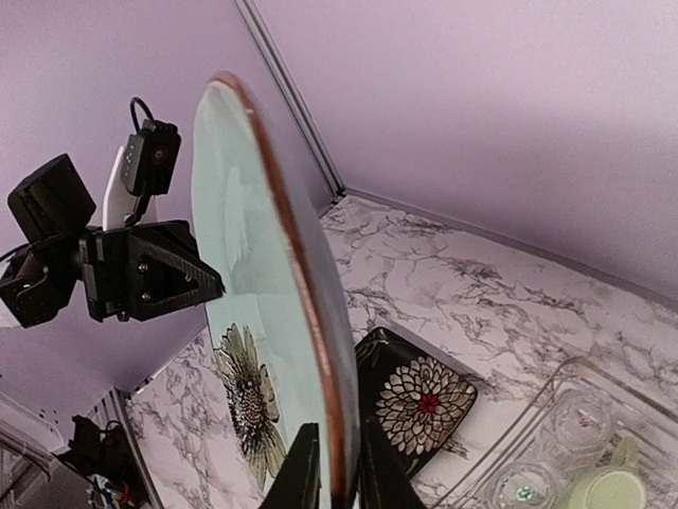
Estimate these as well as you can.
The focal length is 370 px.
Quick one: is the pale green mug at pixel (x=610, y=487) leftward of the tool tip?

Nope

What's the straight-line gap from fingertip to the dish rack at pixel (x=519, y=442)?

381 millimeters, roughly.

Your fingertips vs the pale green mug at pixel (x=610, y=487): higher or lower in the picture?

In the picture, the fingertips appear higher than the pale green mug at pixel (x=610, y=487).

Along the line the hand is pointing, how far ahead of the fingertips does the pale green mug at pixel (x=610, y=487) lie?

Roughly 22 millimeters ahead of the tips.

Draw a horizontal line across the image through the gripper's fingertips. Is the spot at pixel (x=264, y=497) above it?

Nope.

